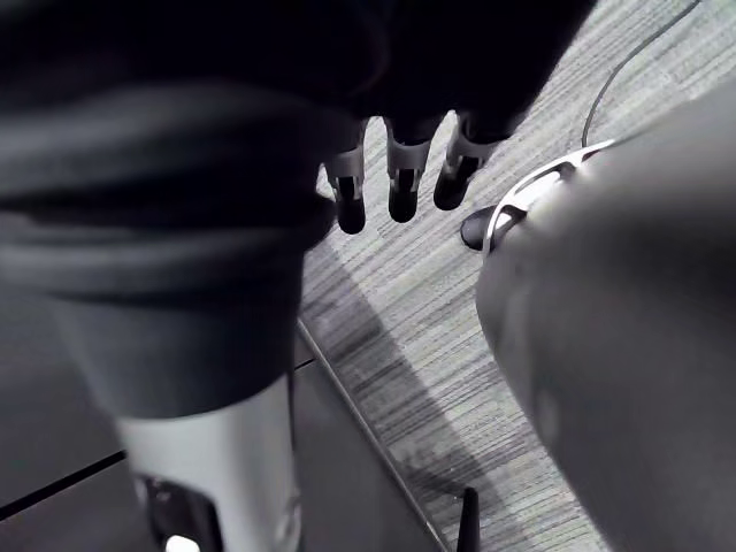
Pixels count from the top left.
Tell me whether pixel 595,370 is closer to the camera than pixel 521,140.
A) Yes B) No
A
Tell me whether pixel 246,527 is closer to the camera than pixel 682,452.
A) No B) Yes
B
Tell me whether pixel 535,524 is closer to the camera than pixel 143,469.
A) No B) Yes
A
